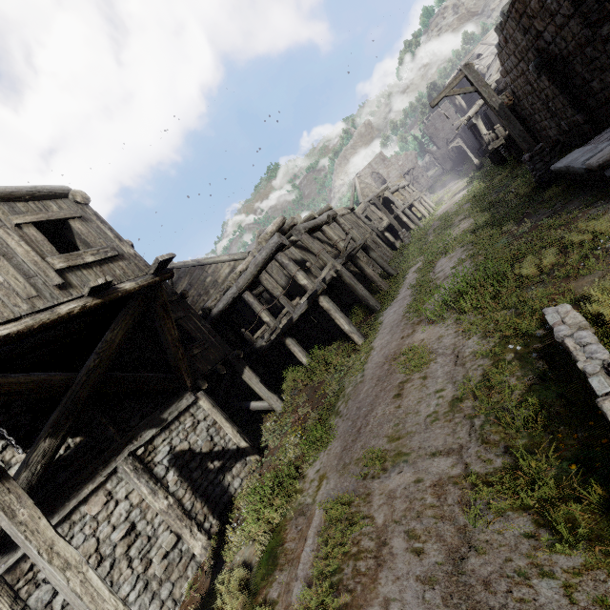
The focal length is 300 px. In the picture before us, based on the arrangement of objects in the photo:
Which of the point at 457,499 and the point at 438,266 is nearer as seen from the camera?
the point at 457,499

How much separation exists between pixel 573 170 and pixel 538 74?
5412 mm

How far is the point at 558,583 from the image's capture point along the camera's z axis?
7.47 ft

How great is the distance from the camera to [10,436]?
19.3 ft

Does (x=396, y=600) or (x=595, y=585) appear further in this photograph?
(x=396, y=600)

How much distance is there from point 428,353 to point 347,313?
348 inches

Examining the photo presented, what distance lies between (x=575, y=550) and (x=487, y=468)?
0.98 meters

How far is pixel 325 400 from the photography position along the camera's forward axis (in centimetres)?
880

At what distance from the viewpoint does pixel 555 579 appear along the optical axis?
2.30 m

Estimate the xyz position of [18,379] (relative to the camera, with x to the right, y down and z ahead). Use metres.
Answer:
(-4.93, 1.29, 5.25)

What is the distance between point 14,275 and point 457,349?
813cm

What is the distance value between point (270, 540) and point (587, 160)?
10394 millimetres

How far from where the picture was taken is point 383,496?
4.14 m

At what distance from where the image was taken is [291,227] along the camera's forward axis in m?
13.0

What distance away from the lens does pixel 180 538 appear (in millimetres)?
6637

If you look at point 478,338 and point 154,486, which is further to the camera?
point 154,486

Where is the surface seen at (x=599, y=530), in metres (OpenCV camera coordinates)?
(2.30, 1.76, 2.38)

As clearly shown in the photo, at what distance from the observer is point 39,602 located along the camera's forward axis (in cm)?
494

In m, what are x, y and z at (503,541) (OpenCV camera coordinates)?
(1.76, 2.10, 2.70)

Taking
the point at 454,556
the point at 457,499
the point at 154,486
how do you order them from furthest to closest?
the point at 154,486, the point at 457,499, the point at 454,556

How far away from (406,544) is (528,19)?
14.1m

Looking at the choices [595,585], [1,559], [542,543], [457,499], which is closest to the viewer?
[595,585]

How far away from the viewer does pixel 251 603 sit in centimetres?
445
